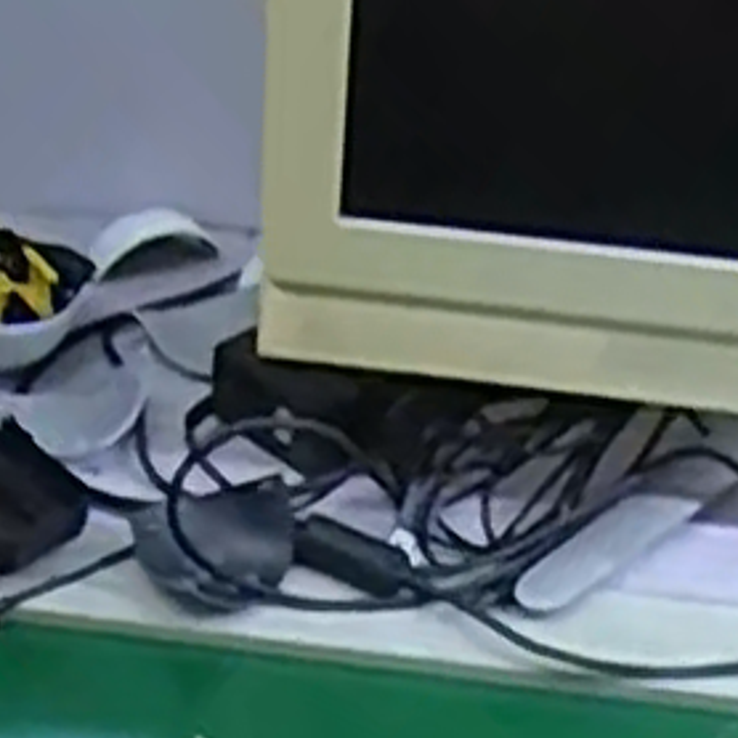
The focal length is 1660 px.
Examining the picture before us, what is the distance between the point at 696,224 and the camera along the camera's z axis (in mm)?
619

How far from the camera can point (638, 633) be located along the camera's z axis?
607 millimetres

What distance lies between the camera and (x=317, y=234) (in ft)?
1.906

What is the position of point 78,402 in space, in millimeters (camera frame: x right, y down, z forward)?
(-125, 14, 709)

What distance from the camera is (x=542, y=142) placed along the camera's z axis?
0.591 metres

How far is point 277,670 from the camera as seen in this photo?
1.959 feet

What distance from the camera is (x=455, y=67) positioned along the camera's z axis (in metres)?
0.567

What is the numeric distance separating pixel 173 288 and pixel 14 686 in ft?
0.789

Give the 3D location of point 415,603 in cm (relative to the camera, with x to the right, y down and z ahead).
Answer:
(1.7, 8.8, 61.7)

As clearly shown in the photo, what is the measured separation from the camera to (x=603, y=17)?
578 mm

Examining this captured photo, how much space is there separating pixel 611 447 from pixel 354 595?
0.391 ft

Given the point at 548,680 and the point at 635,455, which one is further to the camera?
the point at 635,455

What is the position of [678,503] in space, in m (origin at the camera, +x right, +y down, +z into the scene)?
(0.120, 0.052, 0.652)

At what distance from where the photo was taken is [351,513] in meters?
0.660

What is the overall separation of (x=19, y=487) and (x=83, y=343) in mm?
117

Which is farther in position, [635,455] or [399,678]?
[635,455]

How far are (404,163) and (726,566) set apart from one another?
0.646 ft

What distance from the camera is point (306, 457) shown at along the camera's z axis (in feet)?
2.194

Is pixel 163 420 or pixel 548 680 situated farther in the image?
pixel 163 420

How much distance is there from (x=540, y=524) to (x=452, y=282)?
104 millimetres

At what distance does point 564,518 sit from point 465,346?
0.079 m
